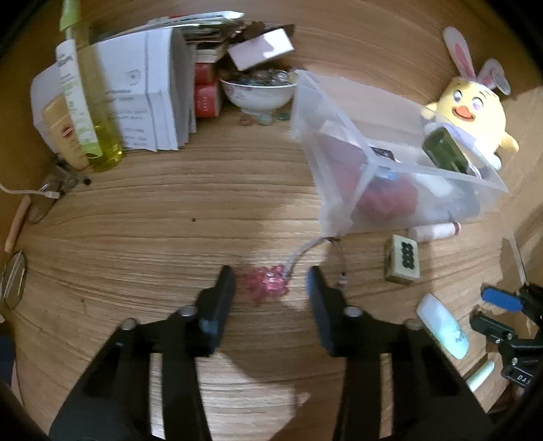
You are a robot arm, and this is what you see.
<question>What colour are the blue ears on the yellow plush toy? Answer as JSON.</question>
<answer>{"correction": "The ears are not blue", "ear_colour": "pink"}</answer>
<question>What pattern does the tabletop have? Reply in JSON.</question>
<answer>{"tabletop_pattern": "wood grain"}</answer>
<question>depth of the spot located at (142, 92)
(Unit: m) Answer in a sentence.</question>
<answer>The photo places the spot located at (142, 92) at a depth of 0.138 m.</answer>
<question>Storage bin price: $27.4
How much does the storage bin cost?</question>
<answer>The storage bin costs $27.4.</answer>
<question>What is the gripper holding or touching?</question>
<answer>The gripper doesn't appear to be holding anything; its open fingers are near a small pink item with a cord.</answer>
